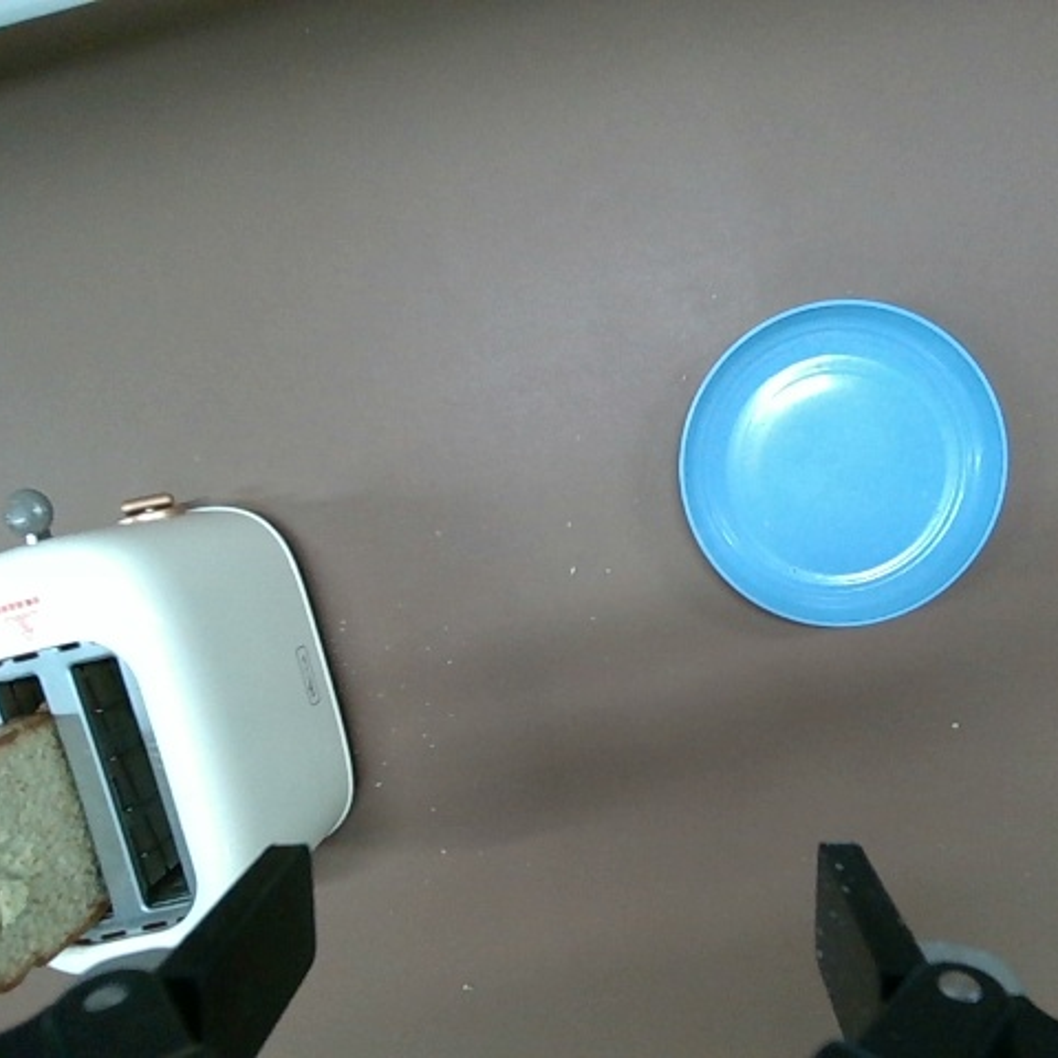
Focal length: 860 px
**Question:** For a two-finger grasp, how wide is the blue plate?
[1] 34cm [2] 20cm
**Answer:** [2] 20cm

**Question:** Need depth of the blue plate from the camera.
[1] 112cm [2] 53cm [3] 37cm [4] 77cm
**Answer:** [2] 53cm

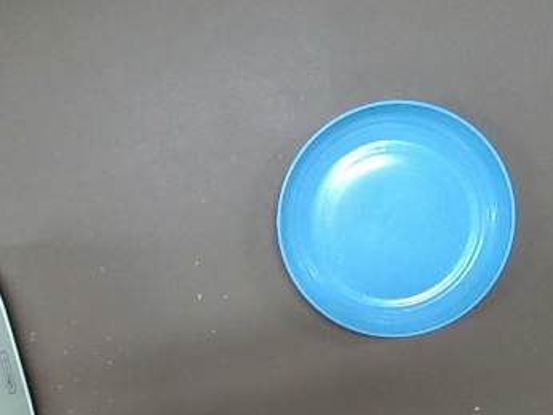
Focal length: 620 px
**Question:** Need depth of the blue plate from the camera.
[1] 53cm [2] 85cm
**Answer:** [1] 53cm

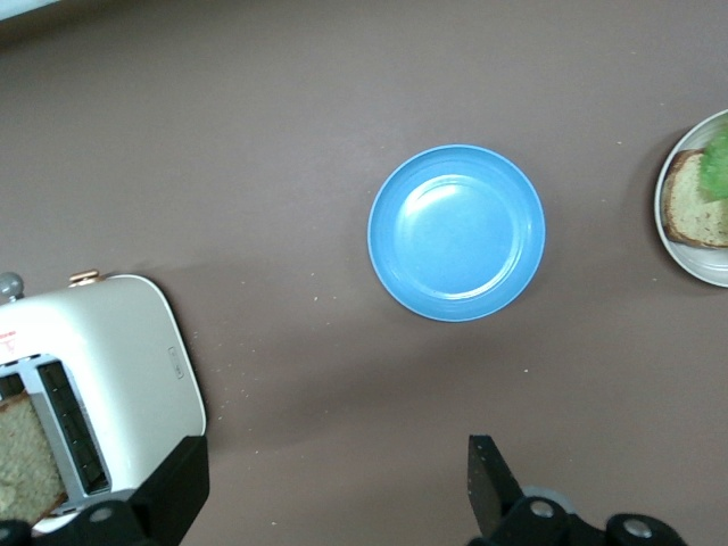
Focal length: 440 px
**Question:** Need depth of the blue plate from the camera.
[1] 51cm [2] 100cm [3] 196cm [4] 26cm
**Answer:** [1] 51cm

